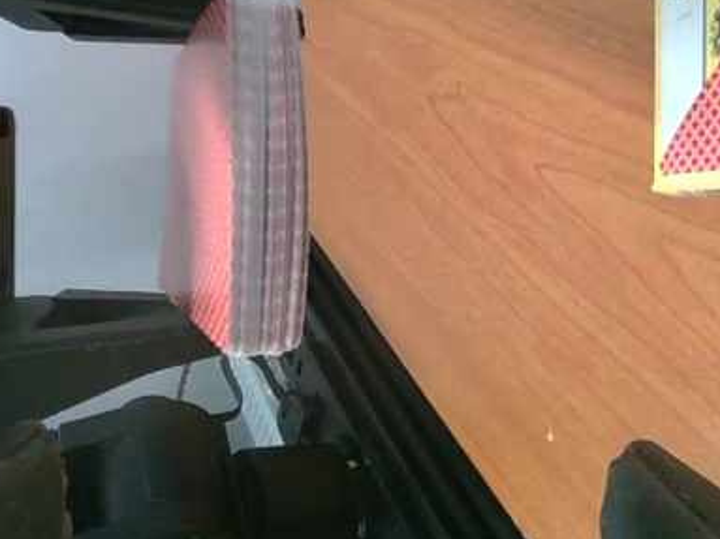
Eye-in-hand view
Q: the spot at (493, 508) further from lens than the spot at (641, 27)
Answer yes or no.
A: Yes.
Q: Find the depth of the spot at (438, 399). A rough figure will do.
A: 340 mm.
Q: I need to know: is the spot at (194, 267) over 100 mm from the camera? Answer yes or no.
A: Yes.
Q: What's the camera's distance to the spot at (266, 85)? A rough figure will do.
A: 124 mm.
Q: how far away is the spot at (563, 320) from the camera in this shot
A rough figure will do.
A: 276 mm.
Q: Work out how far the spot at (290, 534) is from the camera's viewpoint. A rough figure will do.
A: 355 mm.
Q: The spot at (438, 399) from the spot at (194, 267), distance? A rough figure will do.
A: 206 mm.
